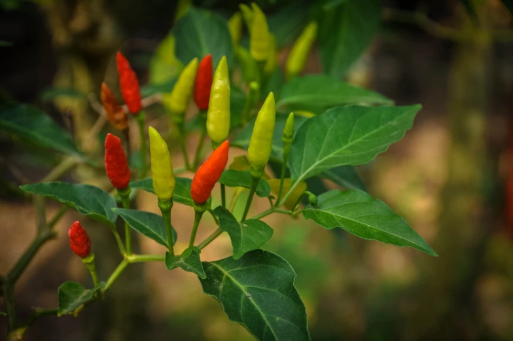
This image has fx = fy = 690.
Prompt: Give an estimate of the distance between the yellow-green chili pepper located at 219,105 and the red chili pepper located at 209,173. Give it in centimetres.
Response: 2.9 centimetres

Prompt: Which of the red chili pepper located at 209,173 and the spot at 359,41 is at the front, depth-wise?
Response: The red chili pepper located at 209,173

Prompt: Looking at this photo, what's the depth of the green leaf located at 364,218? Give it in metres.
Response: 0.249 metres

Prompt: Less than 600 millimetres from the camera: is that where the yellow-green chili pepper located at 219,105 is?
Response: Yes

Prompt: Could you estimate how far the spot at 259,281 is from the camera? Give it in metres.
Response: 0.246 metres

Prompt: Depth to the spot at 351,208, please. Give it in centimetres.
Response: 25.4 centimetres

